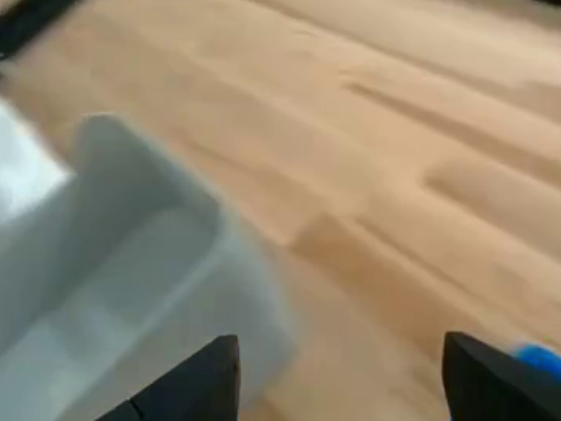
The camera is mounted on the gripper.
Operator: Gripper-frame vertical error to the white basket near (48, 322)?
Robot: down 0.095 m
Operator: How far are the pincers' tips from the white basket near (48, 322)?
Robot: around 0.285 m
